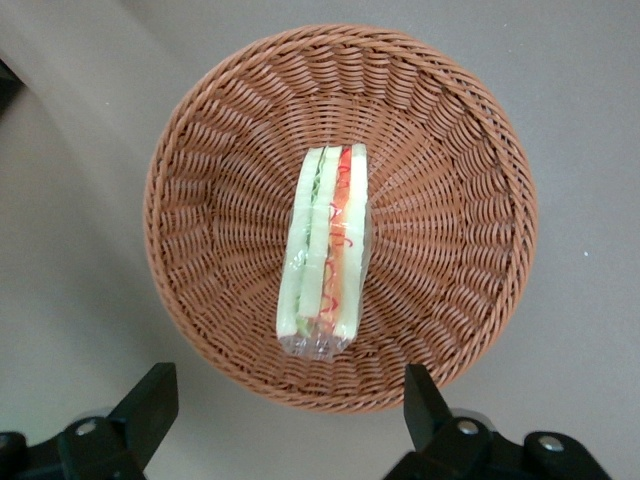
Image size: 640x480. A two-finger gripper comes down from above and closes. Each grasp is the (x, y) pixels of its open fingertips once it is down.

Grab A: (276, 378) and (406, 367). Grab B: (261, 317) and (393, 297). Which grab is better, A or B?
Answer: B

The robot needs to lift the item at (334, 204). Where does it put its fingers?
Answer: [[266, 311], [386, 283]]

